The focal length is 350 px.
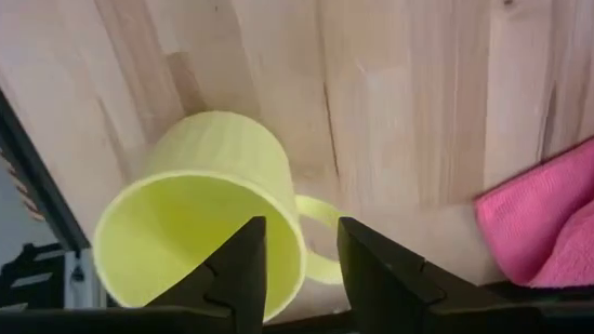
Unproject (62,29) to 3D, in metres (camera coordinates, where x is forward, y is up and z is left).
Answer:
(0.182, 0.074, 0.126)

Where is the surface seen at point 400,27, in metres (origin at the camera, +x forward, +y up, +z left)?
(0.194, 0.075, -0.056)

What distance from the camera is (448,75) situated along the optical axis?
0.678ft

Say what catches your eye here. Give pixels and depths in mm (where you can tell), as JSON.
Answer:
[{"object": "light-wood tabletop", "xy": [387, 77], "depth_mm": 205}, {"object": "yellow mug", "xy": [205, 210]}, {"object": "pink cloth", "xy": [561, 222], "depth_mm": 253}]

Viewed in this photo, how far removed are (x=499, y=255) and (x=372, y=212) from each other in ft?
0.341

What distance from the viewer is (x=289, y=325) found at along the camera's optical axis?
0.285m

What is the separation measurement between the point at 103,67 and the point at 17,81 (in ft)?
0.168

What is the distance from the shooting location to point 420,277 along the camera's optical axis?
7.1 centimetres

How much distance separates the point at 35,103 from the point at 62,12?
0.185 feet

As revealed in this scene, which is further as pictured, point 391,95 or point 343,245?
point 391,95

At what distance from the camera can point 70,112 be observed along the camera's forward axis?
0.202m

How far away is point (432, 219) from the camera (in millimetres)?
251

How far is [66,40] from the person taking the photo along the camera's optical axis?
185mm

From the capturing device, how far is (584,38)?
202mm

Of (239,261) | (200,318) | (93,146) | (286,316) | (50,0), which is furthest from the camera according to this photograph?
(286,316)

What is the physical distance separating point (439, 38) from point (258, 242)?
0.552 ft

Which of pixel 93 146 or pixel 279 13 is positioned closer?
pixel 279 13

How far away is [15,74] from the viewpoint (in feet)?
0.625
